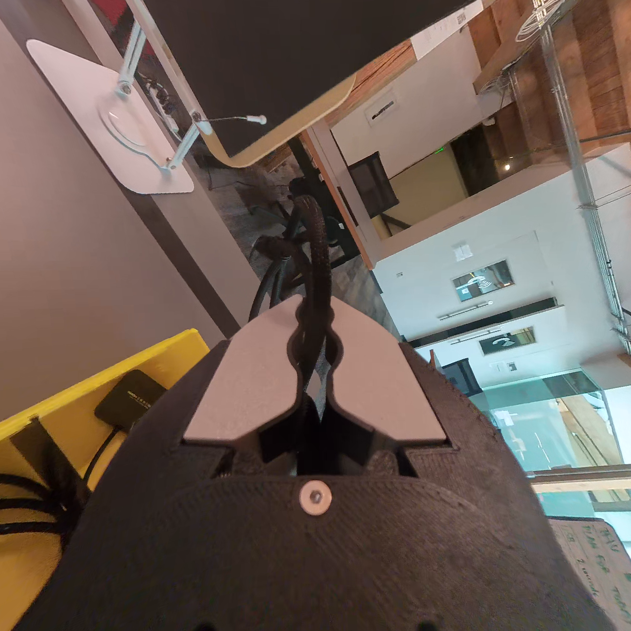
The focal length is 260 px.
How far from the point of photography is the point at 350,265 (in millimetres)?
3905

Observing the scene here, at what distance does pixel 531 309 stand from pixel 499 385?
1591 mm

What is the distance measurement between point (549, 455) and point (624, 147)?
14.385 feet

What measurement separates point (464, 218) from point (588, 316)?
2.367m

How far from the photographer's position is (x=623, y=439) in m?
4.059

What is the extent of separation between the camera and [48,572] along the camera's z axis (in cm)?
22.5

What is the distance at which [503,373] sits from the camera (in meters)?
4.809

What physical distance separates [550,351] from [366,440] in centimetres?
585.4

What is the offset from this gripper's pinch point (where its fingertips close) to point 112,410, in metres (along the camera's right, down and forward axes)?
(-0.222, 0.113, 0.146)

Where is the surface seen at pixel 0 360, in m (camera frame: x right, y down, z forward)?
(-0.291, 0.041, 0.245)

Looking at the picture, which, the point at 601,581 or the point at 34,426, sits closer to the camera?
the point at 34,426

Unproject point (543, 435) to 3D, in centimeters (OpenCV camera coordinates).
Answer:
(374.1, 197.2, 434.6)

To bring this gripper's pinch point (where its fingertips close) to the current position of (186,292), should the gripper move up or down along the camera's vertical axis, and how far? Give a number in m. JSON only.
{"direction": "up", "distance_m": 0.030}

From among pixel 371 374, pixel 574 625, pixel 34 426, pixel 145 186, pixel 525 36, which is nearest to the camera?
pixel 574 625

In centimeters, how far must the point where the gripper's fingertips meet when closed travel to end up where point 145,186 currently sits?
46.5

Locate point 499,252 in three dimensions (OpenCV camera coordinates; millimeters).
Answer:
(2803, -958, 4028)

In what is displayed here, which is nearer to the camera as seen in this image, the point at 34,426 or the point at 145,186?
the point at 34,426

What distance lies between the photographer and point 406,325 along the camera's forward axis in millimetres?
4951

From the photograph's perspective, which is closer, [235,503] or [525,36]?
[235,503]

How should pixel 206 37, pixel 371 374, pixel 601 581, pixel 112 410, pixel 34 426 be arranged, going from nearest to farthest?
1. pixel 371 374
2. pixel 34 426
3. pixel 112 410
4. pixel 206 37
5. pixel 601 581

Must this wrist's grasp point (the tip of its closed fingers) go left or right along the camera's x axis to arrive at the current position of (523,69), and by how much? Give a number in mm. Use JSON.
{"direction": "right", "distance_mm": 3367}

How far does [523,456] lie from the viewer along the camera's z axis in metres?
4.356

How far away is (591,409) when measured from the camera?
4062 mm

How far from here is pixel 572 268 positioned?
3822 millimetres

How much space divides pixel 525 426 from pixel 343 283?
4062 mm

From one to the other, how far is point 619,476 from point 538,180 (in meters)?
3.814

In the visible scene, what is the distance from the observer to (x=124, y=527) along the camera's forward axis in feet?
0.160
